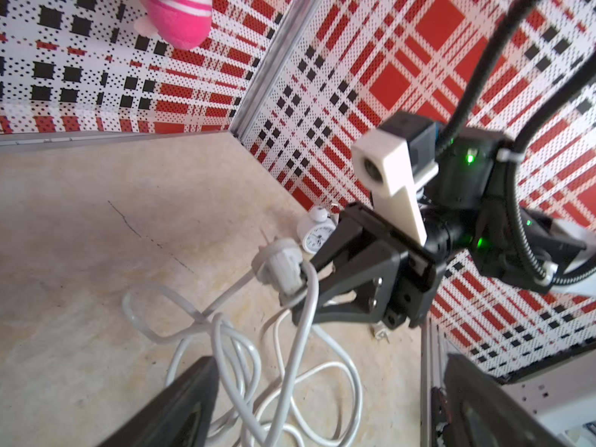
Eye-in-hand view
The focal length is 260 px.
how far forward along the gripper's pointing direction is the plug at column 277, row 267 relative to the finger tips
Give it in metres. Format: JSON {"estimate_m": 0.065}
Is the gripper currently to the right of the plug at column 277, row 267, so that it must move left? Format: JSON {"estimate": true}
